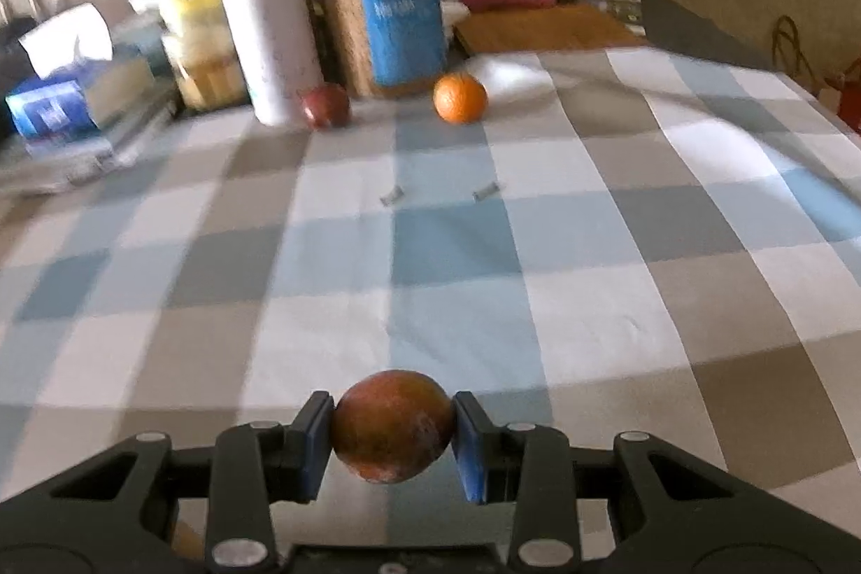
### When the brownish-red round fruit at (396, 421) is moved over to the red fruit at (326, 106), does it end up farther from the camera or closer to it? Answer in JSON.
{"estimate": "farther"}

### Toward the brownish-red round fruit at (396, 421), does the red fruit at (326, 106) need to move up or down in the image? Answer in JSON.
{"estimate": "down"}

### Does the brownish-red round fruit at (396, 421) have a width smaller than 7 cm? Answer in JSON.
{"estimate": true}

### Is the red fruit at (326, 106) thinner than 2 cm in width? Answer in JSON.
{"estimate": false}

